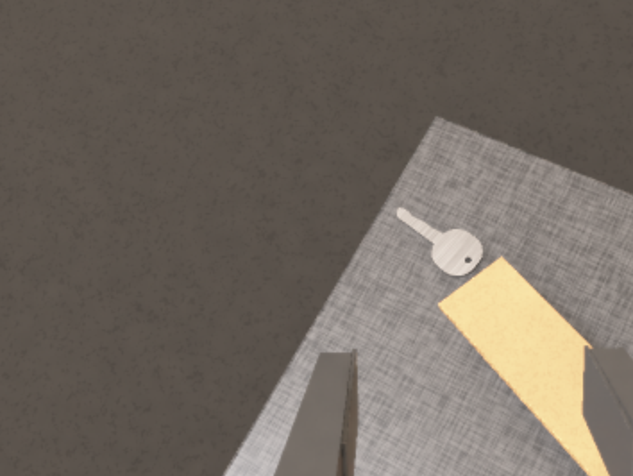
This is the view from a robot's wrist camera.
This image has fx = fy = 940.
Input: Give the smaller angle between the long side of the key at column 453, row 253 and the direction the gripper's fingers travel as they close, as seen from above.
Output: 42 degrees
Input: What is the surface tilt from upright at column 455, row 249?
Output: 89 degrees
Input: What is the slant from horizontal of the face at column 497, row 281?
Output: 11 degrees
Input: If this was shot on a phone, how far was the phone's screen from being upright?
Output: 63 degrees
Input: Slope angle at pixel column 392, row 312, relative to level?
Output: 0 degrees
